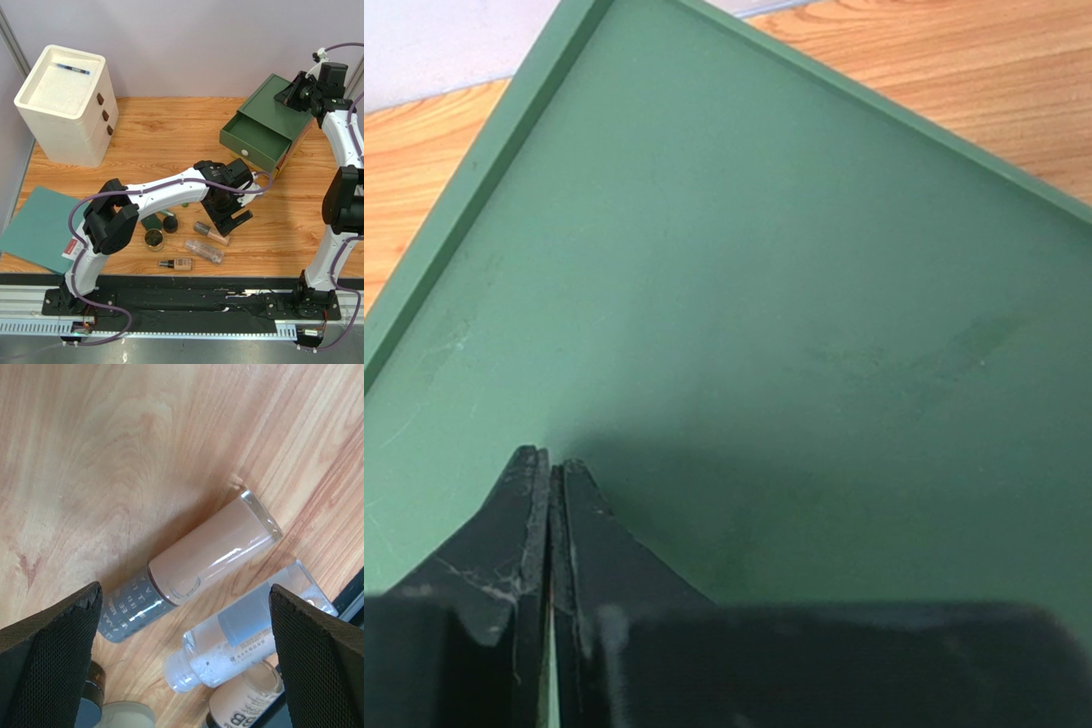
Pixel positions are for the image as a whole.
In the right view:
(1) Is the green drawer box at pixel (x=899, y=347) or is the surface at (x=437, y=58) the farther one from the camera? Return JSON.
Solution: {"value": "surface at (x=437, y=58)"}
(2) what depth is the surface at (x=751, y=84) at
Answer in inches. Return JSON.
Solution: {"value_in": 6.5}
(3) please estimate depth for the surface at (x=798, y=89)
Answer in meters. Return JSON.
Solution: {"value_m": 0.162}
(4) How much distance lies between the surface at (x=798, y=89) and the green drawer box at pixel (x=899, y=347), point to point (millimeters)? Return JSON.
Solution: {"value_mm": 55}
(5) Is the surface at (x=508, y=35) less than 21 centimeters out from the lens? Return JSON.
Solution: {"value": false}
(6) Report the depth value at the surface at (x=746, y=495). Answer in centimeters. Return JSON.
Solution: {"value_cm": 15.0}
